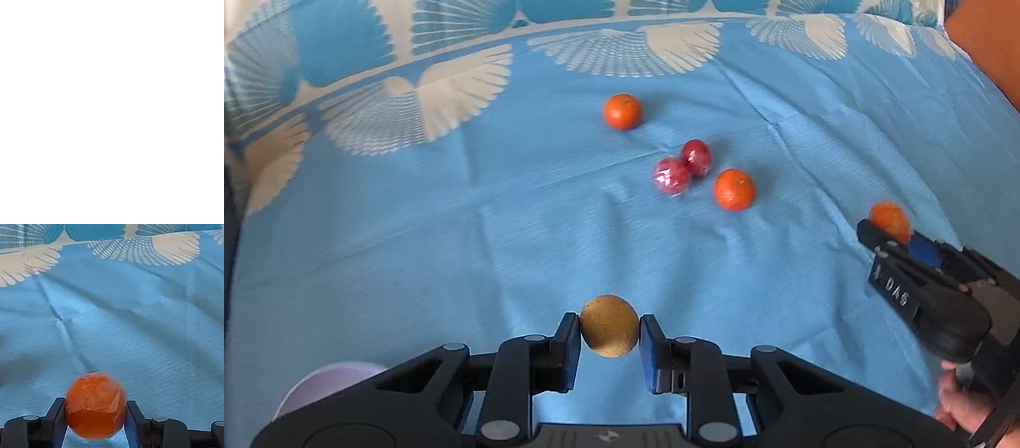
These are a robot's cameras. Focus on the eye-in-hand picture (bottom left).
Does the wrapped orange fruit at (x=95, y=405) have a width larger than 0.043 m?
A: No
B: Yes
A: No
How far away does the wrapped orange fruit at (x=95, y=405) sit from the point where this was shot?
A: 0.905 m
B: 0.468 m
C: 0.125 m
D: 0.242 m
C: 0.125 m
